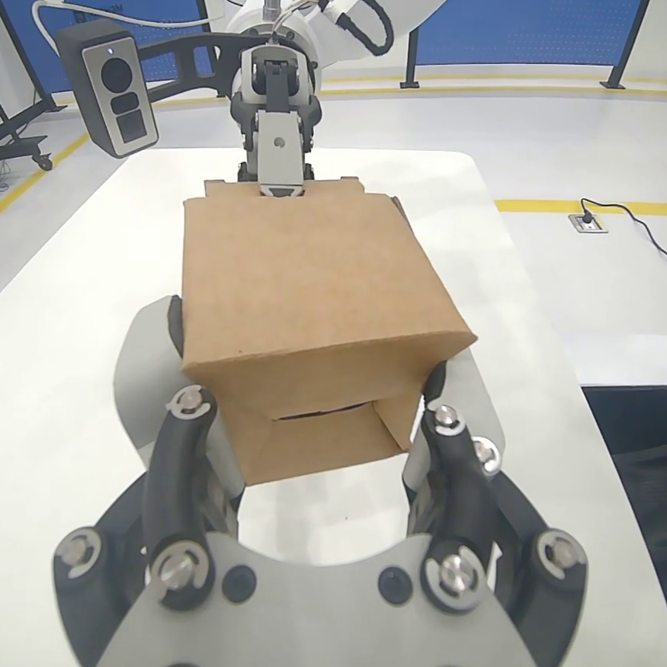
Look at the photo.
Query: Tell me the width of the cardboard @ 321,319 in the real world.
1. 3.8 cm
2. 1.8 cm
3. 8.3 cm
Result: 3. 8.3 cm
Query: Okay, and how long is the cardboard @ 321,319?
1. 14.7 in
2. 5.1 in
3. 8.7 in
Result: 2. 5.1 in
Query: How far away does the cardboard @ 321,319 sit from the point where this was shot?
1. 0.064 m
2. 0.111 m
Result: 2. 0.111 m
